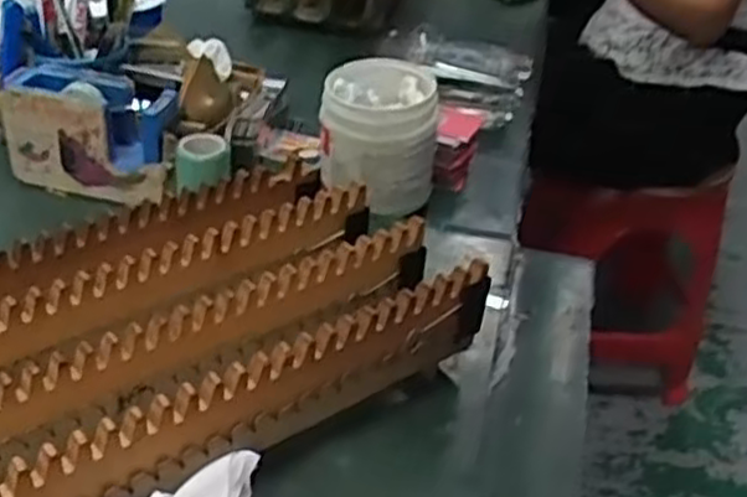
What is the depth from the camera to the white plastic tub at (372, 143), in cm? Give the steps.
Edge pixels: (379, 57), (379, 227)
Actual size parallel to the image plane ≈ 14.5 cm
Size in pixels = 227 − 57 = 170 px
Focal length ≈ 840 px
Depth = focal length × actual size ÷ size in pixels = 840 × 14.5 ÷ 170 = 71.6 cm
